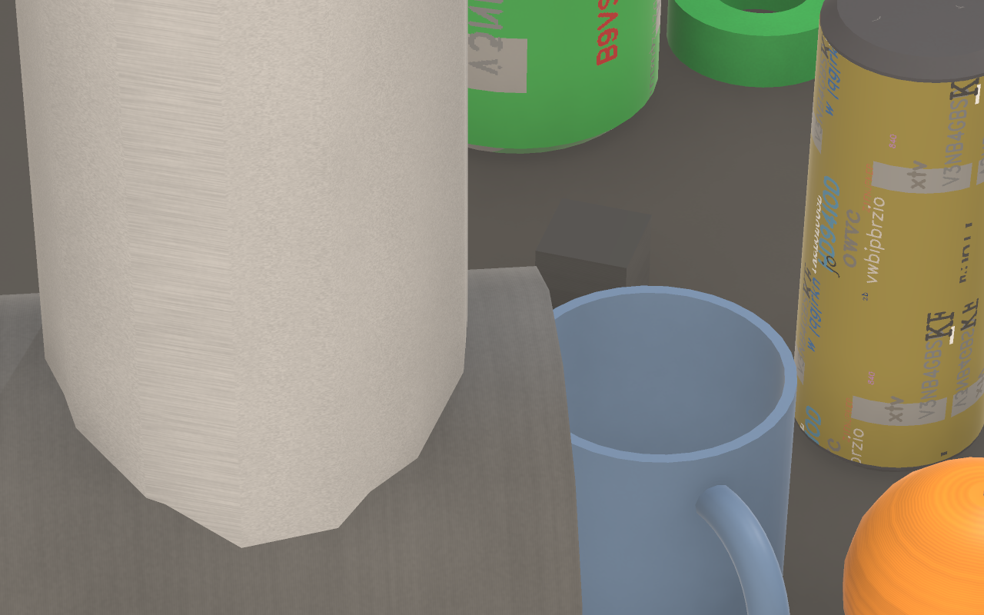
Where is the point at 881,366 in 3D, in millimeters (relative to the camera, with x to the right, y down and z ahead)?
(102, 15, 955)

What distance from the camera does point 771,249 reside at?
1061mm

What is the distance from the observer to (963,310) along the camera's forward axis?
0.947 metres

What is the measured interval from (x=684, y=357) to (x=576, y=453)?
68mm

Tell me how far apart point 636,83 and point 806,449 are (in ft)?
0.521

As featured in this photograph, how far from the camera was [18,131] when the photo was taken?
1.106 meters

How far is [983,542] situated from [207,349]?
0.328 metres

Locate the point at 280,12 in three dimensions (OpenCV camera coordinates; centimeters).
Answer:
(-3.2, -4.5, 55.3)

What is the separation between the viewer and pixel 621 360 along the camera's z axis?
3.055 feet

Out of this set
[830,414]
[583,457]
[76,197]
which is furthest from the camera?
[830,414]

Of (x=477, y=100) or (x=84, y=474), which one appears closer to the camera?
(x=84, y=474)

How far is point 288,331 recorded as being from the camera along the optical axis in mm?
587

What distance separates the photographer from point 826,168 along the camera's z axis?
93.2 centimetres

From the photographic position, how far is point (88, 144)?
0.576 metres

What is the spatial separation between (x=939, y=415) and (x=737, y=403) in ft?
0.223

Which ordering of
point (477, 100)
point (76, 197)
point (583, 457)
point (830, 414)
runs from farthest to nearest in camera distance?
point (477, 100) → point (830, 414) → point (583, 457) → point (76, 197)

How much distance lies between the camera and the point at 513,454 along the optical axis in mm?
617

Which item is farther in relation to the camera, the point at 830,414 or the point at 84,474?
the point at 830,414

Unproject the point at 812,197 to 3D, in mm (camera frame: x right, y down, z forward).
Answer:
(83, -29, 945)

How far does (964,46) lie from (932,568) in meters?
0.132

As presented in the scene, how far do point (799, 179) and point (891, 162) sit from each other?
17.4 centimetres

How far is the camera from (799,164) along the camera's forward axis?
1.095 meters
